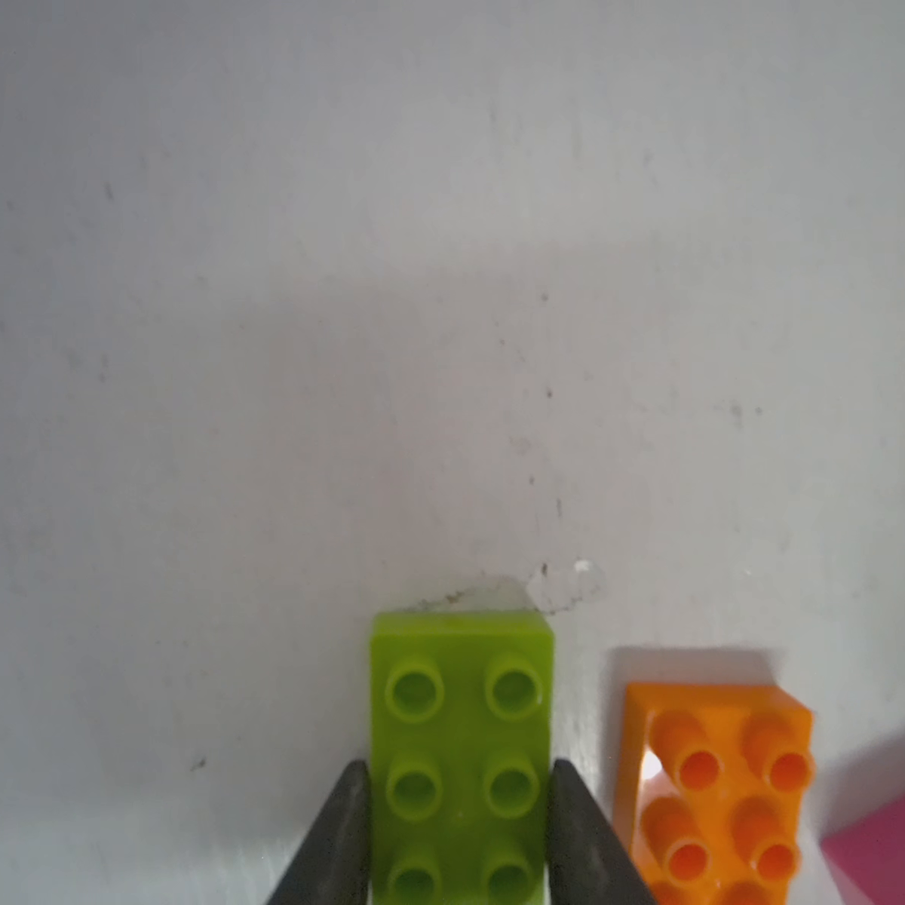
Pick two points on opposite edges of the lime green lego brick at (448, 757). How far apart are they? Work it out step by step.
Real size ≈ 2.9 cm
Edge pixels: (371, 757), (549, 758)
Apparent size = √((549 − 371)² + (758 − 757)²) = 178 px
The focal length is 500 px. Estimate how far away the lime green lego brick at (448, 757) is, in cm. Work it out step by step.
Distance from the camera = focal length × real size / apparent size = 500 × 2.9 / 178 = 8.1 cm
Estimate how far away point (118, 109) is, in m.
0.079
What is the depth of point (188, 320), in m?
0.084
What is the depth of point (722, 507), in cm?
9.2
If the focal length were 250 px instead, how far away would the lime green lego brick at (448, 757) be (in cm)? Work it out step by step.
Distance from the camera = focal length × real size / apparent size = 250 × 2.9 / 178 = 4.1 cm
